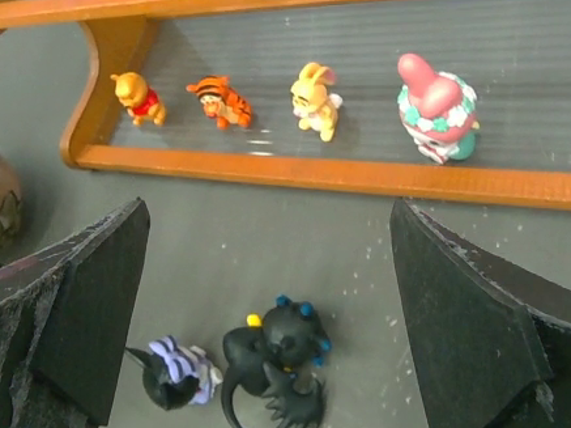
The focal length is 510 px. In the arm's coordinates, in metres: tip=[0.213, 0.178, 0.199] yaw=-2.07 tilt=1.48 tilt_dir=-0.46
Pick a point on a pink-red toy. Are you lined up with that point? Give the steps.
Pink-red toy: pixel (437, 104)
Going straight down, the gripper lands at: (400, 347)
Gap right in the picture ≈ 0.050 m
Gap up in the picture ≈ 0.104 m
Picture right, in the arm's axes = (cos(yaw), sin(yaw)) = (cos(-2.07), sin(-2.07)) = (-0.479, -0.878)
Picture up, in the arm's axes = (-sin(yaw), cos(yaw)) = (0.878, -0.479)
Move = gap right × picture right + gap up × picture up = 0.050 × (-0.479, -0.878) + 0.104 × (0.878, -0.479) = (0.067, -0.094) m
New position = tip + move = (0.213, 0.178) + (0.067, -0.094) = (0.280, 0.084) m
Distance to move = √(0.067² + (-0.094)²) = 0.115 m
Lined up (within 0.02 m)? 0.115 ≥ 0.02, so no
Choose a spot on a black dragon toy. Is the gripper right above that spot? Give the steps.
Black dragon toy: pixel (265, 352)
Going straight down, the gripper lands at: (400, 347)
Gap right in the picture ≈ -0.071 m
Gap up in the picture ≈ -0.003 m
Picture right, in the arm's axes = (cos(yaw), sin(yaw)) = (cos(-2.07), sin(-2.07)) = (-0.479, -0.878)
Picture up, in the arm's axes = (-sin(yaw), cos(yaw)) = (0.878, -0.479)
Move = gap right × picture right + gap up × picture up = -0.071 × (-0.479, -0.878) + (-0.003) × (0.878, -0.479) = (0.031, 0.064) m
New position = tip + move = (0.213, 0.178) + (0.031, 0.064) = (0.244, 0.242) m
Distance to move = √(0.031² + 0.064²) = 0.071 m
Lined up (within 0.02 m)? 0.071 ≥ 0.02, so no
